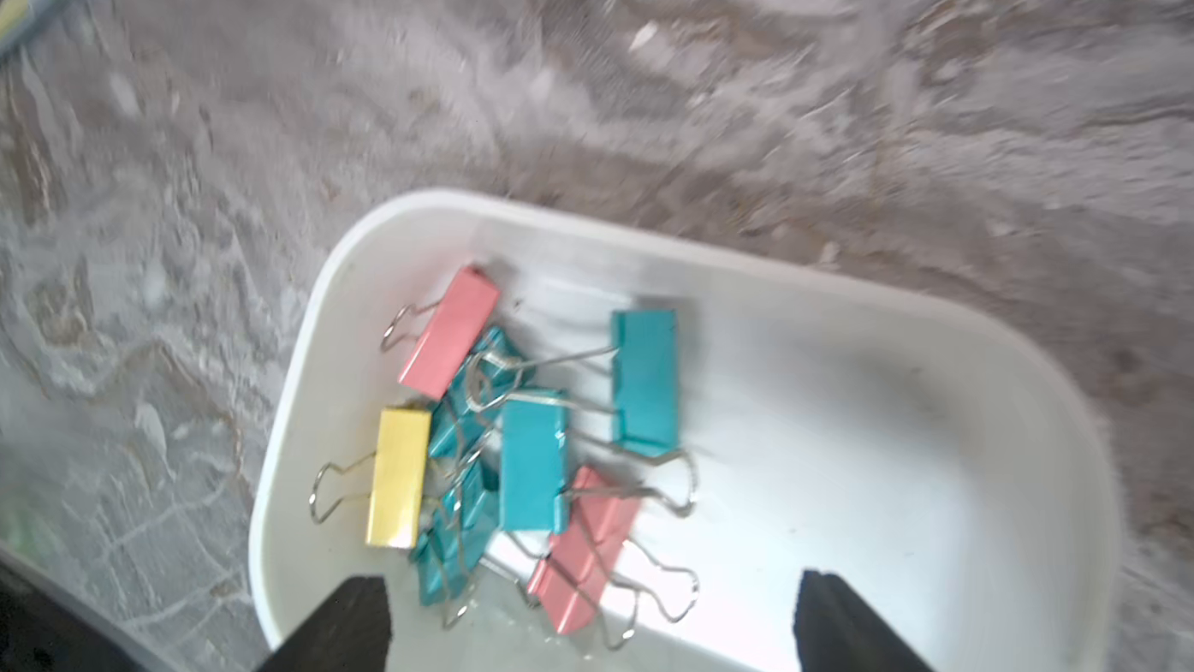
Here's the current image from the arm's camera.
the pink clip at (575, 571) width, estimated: 2.5cm
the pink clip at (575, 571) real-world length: 5.0cm
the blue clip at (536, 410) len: 5.1cm
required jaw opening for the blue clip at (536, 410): 2.5cm
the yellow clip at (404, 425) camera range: 23.3cm
